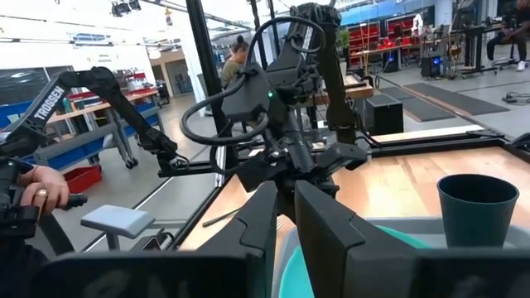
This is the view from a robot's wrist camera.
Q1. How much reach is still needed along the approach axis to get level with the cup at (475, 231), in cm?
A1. About 17.5cm.

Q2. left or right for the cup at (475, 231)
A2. Right.

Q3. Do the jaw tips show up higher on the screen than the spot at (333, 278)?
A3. Yes.

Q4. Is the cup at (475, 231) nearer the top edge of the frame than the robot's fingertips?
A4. No.

